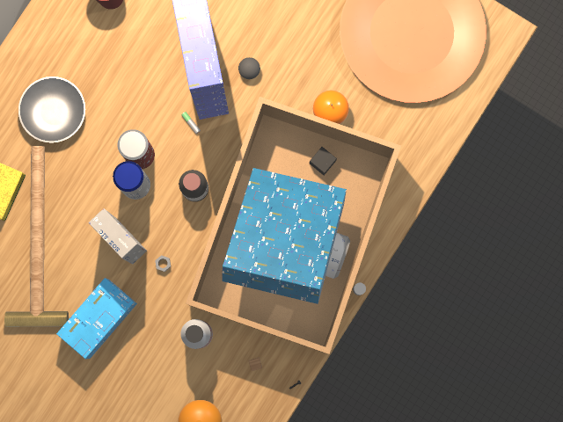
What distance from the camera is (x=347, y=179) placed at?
2427 millimetres

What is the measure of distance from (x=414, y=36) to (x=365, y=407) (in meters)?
1.134

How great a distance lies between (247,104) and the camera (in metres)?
2.443

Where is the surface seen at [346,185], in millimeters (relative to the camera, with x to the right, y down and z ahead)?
(117, -47, 2426)

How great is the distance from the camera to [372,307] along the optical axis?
3.281 m

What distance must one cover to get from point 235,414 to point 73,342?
31.5 cm

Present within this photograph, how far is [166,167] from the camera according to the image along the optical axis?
7.974ft

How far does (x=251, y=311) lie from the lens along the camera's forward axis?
7.884 ft

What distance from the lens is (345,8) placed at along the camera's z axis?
8.013 feet

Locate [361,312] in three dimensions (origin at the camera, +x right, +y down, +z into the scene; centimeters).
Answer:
(19.5, 24.9, 328.0)

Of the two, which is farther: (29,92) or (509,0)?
(509,0)

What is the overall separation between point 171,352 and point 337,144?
18.93 inches

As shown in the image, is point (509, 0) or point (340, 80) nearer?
point (340, 80)

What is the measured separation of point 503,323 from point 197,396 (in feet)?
3.701

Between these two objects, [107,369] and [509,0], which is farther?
[509,0]

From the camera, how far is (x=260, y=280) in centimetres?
224.4

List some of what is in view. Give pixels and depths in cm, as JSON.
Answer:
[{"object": "can", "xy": [136, 148], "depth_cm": 229.9}]

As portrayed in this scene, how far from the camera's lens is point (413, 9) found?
245.7cm
